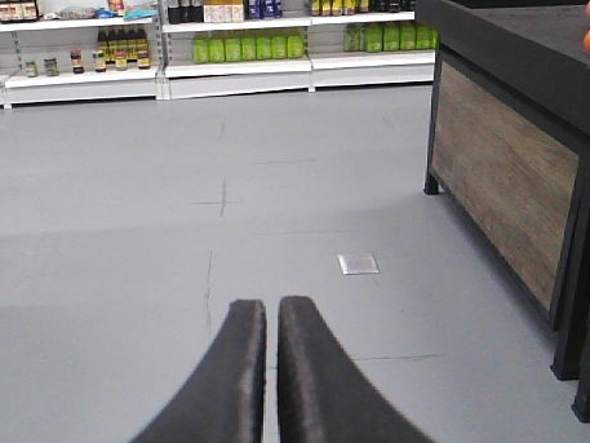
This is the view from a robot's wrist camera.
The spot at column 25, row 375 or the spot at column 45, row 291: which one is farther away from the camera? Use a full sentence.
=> From the camera's viewpoint, the farther of the spot at column 25, row 375 and the spot at column 45, row 291 is the spot at column 45, row 291.
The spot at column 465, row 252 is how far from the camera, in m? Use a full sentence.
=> The distance between the lens and the spot at column 465, row 252 is 2.1 m.
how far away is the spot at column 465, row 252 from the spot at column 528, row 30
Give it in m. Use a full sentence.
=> A string stretched from the spot at column 528, row 30 to the spot at column 465, row 252 would measure 0.7 m.
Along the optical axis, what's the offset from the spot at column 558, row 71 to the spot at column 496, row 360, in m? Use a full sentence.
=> The spot at column 496, row 360 is farther from the camera than the spot at column 558, row 71 by 0.3 m.
